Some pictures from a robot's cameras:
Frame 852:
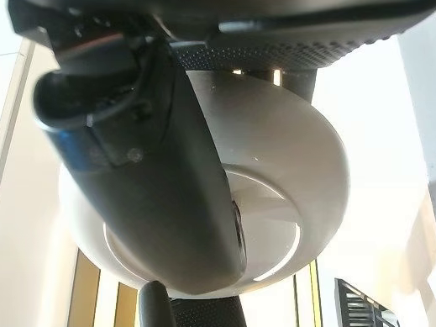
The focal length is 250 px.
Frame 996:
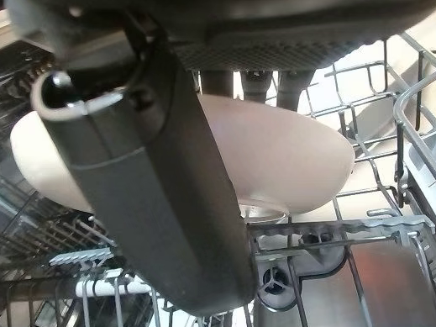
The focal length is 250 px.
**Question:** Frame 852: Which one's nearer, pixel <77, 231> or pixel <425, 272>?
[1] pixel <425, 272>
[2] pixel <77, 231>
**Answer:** [2] pixel <77, 231>

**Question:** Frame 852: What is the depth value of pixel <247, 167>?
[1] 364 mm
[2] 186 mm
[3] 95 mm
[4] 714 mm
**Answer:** [3] 95 mm

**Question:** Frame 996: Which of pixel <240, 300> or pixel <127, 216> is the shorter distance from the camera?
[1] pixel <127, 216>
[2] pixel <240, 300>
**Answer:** [1] pixel <127, 216>

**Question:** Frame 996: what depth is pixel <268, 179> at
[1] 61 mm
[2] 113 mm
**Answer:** [2] 113 mm

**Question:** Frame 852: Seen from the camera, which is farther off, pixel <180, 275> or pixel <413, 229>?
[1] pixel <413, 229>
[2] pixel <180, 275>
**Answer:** [1] pixel <413, 229>

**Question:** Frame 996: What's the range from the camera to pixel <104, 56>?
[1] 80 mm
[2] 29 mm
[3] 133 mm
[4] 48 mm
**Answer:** [4] 48 mm

